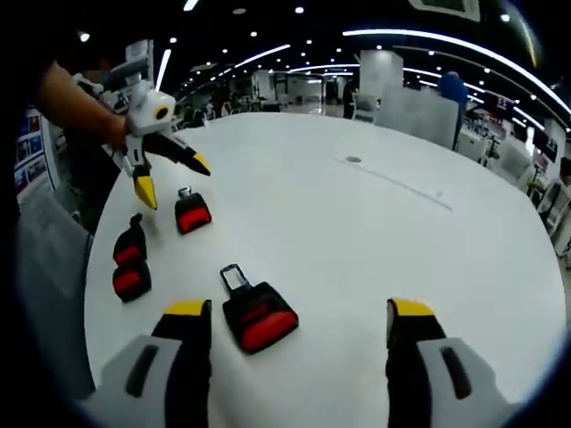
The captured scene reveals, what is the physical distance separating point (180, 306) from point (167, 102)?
11.28 inches

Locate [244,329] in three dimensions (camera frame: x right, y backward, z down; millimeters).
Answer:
(-34, -115, 79)

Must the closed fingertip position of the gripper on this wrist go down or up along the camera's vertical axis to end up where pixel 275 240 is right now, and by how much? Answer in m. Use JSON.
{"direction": "up", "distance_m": 0.035}

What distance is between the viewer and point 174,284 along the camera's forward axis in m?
0.171

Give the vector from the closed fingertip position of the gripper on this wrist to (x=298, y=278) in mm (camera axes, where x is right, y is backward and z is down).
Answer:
(2, -55, -2)

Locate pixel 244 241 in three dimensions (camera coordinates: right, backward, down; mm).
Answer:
(-59, -226, 28)

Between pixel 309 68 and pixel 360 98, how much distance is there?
3.794 meters

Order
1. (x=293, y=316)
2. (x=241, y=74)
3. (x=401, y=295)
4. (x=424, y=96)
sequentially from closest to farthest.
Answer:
(x=293, y=316), (x=401, y=295), (x=424, y=96), (x=241, y=74)

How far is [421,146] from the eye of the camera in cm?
58.6

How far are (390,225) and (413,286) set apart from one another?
10.1 centimetres

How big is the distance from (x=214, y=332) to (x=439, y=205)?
38.9 centimetres

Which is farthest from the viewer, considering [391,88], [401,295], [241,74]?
[241,74]

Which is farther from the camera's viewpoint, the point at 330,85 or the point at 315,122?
the point at 330,85

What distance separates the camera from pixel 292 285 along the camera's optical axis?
0.573 ft

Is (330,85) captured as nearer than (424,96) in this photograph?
No

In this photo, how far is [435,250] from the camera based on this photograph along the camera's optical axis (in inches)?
7.60

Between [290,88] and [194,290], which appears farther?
[290,88]

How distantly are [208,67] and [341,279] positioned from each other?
6.681 meters

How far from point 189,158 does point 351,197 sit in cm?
27.8

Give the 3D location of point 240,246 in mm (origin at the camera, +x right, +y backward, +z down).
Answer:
(-62, -219, 34)

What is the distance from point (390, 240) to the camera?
0.705ft

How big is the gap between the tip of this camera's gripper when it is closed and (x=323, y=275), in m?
0.063

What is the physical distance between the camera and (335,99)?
472.8cm

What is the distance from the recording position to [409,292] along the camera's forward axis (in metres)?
0.155

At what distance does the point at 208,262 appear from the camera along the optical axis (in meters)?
0.199

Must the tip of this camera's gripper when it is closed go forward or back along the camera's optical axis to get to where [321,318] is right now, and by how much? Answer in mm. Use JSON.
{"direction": "forward", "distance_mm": 20}

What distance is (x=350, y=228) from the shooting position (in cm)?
23.6
